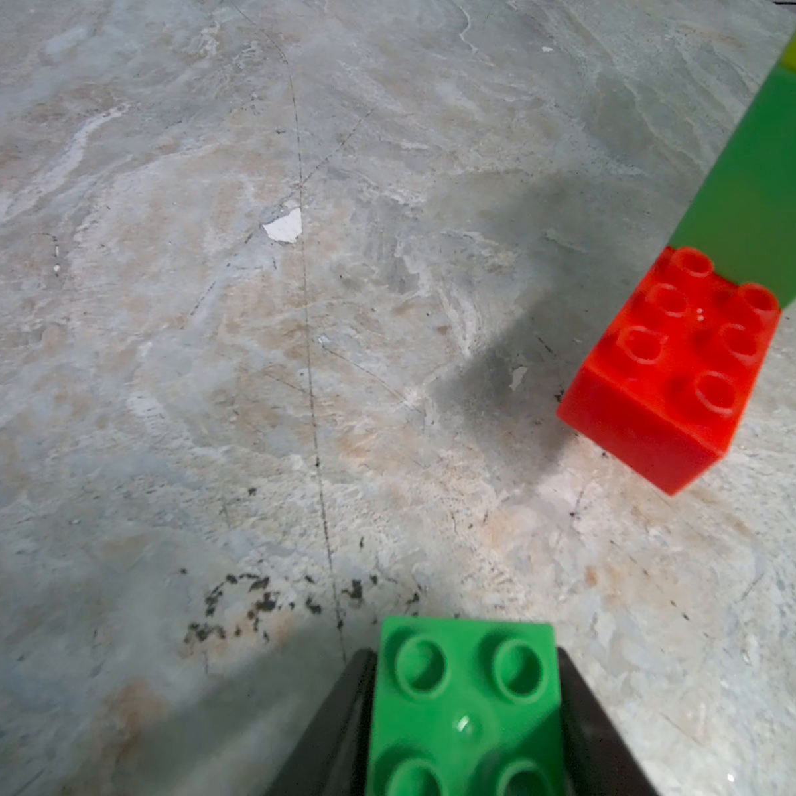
How far is the green brick seen at (x=465, y=722) from the end effector fingertips? No need to be exact.
=> about 23 millimeters
